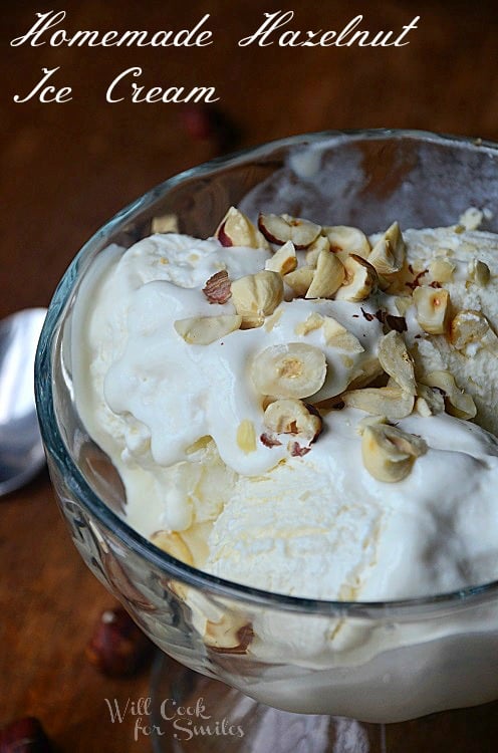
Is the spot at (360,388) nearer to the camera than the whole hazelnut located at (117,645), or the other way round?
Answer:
spot at (360,388)
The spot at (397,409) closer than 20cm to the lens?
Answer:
no
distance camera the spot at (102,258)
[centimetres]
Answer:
29.0
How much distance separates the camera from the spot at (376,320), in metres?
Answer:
0.265
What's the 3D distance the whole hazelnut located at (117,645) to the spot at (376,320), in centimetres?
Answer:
9.5
